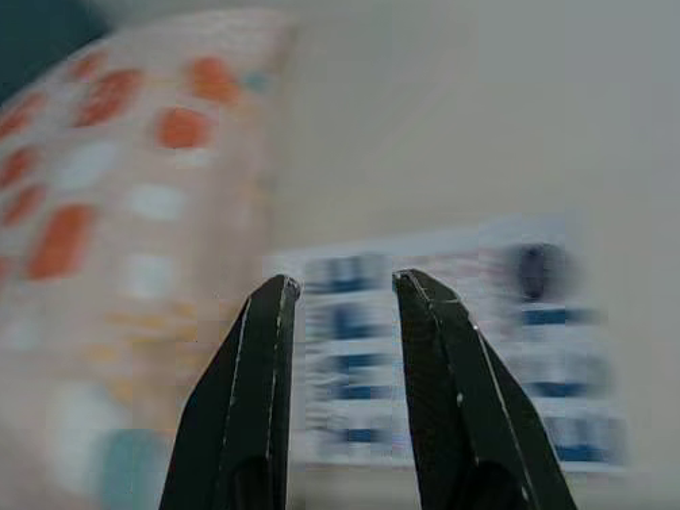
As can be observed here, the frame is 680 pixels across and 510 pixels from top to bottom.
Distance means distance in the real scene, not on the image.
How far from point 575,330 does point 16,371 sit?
1.100 ft

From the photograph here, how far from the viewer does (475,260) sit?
0.33 m

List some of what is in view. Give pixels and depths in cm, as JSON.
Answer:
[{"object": "book", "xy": [454, 342], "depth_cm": 8.4}, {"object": "pillow", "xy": [104, 221], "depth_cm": 40.2}]

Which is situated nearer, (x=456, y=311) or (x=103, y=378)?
(x=456, y=311)

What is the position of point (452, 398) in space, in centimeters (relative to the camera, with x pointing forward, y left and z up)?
(7.8, -1.5, -2.0)

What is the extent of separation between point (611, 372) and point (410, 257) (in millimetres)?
125

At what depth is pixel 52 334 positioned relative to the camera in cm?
35.3

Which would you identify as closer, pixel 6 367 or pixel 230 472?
pixel 230 472

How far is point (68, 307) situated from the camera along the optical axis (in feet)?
1.19

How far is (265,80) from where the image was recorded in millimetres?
586

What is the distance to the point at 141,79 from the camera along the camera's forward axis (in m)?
0.51

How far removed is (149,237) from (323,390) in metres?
0.16

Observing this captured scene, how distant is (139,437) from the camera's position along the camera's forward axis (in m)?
0.33

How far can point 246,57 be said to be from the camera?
0.58m

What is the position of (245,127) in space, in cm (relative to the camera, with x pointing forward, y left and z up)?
(51.8, 8.9, 12.0)

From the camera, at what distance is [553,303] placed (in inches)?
12.40

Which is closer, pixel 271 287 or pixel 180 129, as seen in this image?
pixel 271 287

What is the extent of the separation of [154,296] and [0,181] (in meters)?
0.24
